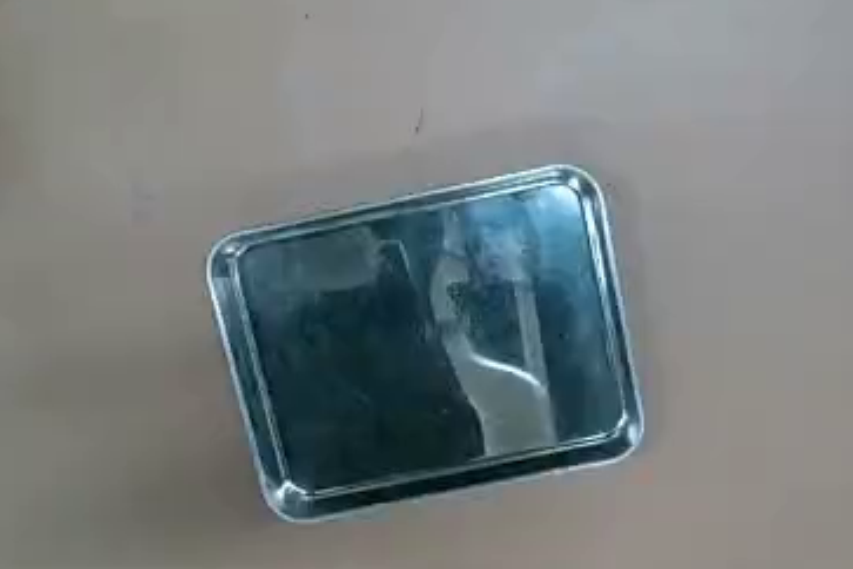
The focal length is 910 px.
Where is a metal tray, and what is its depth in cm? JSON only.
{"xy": [428, 342], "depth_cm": 61.5}
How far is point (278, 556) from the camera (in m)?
0.649
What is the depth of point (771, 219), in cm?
61.1
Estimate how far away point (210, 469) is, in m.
0.639
